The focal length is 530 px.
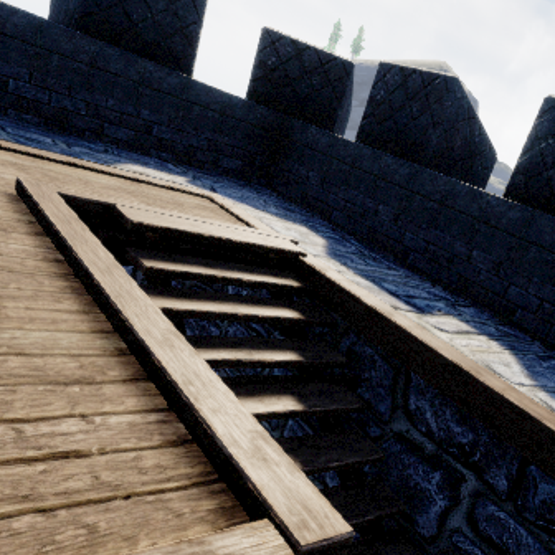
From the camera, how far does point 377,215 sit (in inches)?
248

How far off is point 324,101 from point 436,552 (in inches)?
260

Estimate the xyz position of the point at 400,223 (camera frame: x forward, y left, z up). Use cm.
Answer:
(598, -141, 58)

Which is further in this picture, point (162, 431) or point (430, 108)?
point (430, 108)

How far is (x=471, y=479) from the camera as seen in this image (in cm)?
315

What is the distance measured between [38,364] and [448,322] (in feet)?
9.93

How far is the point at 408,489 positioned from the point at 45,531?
117 inches

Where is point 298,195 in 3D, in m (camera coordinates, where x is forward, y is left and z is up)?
(7.65, -0.35, 1.07)

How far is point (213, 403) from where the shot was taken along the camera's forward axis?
171cm

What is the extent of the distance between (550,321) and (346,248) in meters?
2.24

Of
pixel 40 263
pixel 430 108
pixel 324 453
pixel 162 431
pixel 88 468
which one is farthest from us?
pixel 430 108

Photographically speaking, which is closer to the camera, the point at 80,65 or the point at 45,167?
the point at 45,167

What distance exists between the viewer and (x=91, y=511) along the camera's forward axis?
126 cm

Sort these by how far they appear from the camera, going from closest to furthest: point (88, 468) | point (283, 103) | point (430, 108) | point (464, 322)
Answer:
1. point (88, 468)
2. point (464, 322)
3. point (430, 108)
4. point (283, 103)

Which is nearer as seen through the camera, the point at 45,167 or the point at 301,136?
the point at 45,167

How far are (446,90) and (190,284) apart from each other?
3590 mm

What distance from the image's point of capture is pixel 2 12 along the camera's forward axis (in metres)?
6.32

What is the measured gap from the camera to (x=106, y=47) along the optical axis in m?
6.83

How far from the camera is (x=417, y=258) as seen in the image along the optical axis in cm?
571

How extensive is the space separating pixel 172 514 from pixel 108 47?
255 inches

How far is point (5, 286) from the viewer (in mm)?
2366

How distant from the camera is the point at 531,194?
195 inches

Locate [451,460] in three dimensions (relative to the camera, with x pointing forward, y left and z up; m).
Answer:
(3.30, -1.18, -1.23)
